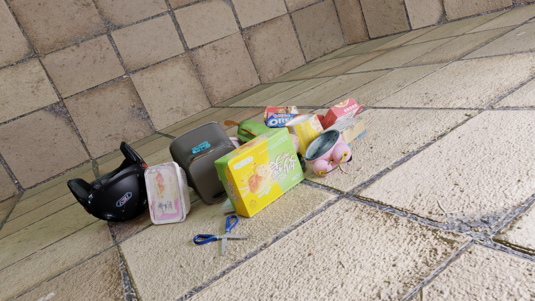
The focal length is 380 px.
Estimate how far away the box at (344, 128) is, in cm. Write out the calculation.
Edges: (322, 133), (365, 130)
Physical span: about 13.4 cm
Apparent span = sqrt((365 - 322)^2 + (133 - 130)^2) = 43 px
Distance from the camera = focal length * physical span / apparent span = 380 * 13.4 / 43 = 118.4 cm
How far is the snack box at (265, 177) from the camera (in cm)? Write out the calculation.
Edges: (226, 192), (296, 150)
Physical span: about 21.3 cm
Apparent span = sqrt((296 - 226)^2 + (192 - 150)^2) = 82 px
Distance from the camera = focal length * physical span / apparent span = 380 * 21.3 / 82 = 98.7 cm
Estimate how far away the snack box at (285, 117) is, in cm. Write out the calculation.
Edges: (265, 120), (322, 120)
Physical span: about 20.5 cm
Apparent span = 322 - 265 = 57 px
Distance from the camera = focal length * physical span / apparent span = 380 * 20.5 / 57 = 136.7 cm
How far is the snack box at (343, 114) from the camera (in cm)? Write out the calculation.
Edges: (321, 125), (362, 104)
Physical span: about 15.5 cm
Apparent span = sqrt((362 - 321)^2 + (125 - 104)^2) = 46 px
Distance from the camera = focal length * physical span / apparent span = 380 * 15.5 / 46 = 128.0 cm
